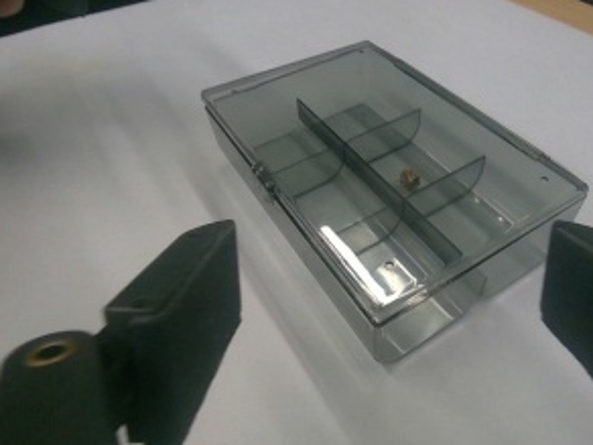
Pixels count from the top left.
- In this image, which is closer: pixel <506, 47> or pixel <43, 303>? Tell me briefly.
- Pixel <43, 303> is nearer.
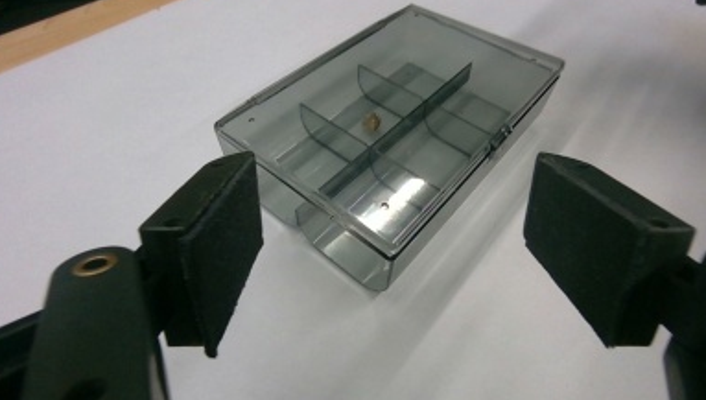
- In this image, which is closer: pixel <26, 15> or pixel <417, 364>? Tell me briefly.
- Pixel <417, 364> is nearer.
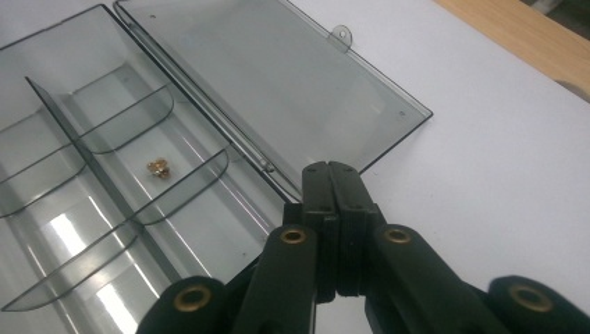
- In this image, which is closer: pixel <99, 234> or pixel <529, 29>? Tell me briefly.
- Pixel <99, 234> is nearer.
